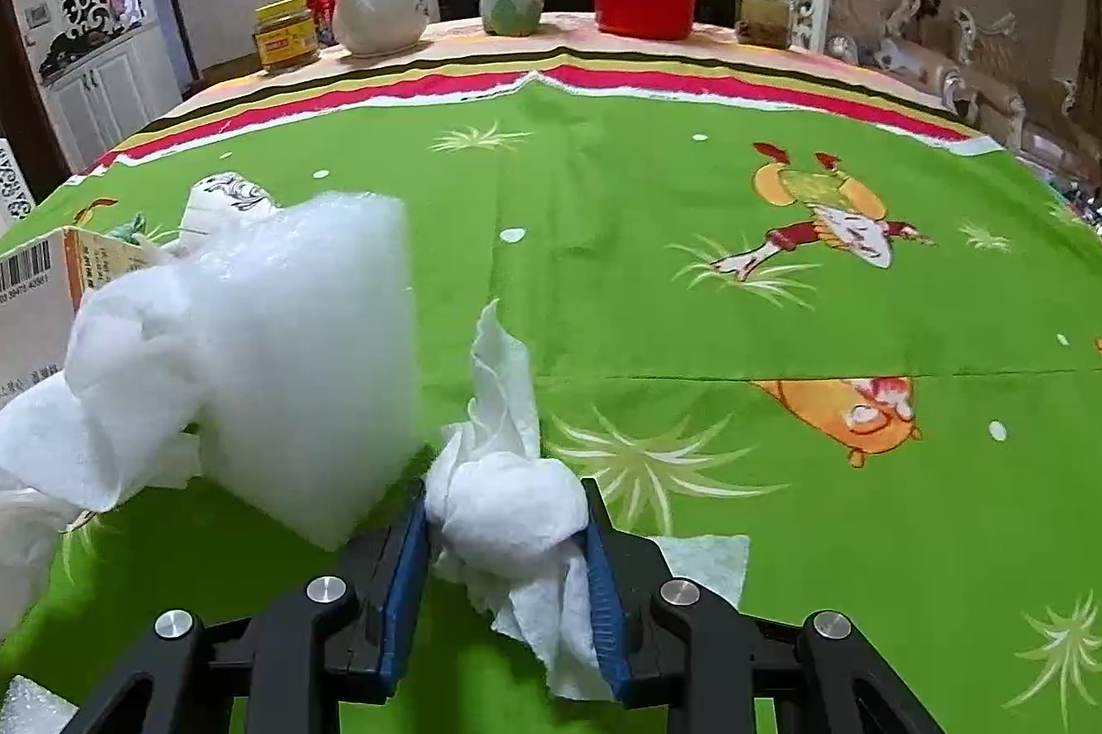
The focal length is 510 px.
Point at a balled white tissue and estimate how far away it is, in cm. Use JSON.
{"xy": [506, 515], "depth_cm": 10.1}
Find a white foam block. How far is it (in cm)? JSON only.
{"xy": [324, 370], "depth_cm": 10.0}
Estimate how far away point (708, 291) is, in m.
0.198
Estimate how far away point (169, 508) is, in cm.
14.6
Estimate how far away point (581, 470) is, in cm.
14.8
